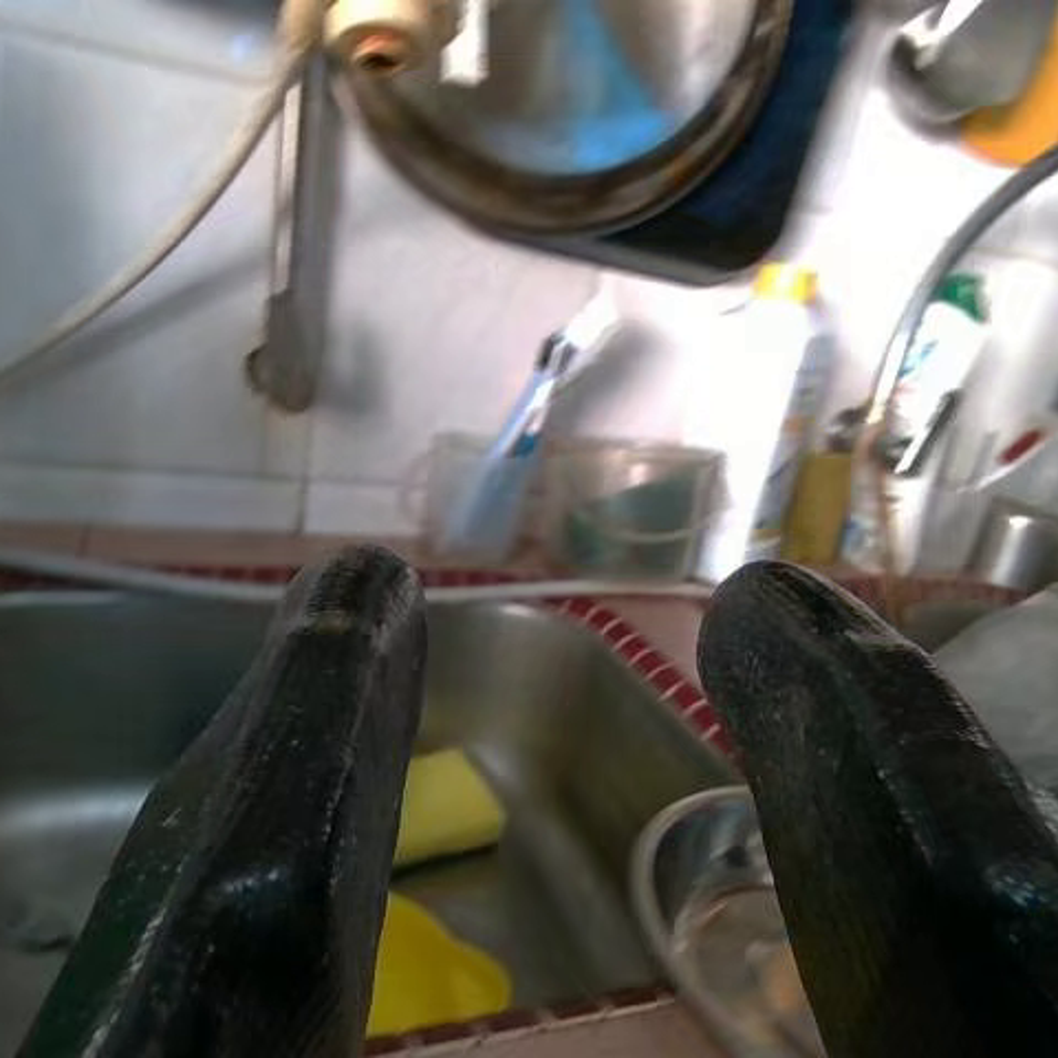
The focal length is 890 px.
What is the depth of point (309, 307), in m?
0.553
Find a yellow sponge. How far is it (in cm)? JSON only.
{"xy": [450, 814], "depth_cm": 54.1}
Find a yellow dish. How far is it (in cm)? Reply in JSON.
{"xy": [437, 979], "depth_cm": 39.4}
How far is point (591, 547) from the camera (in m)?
0.564
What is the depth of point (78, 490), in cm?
54.0
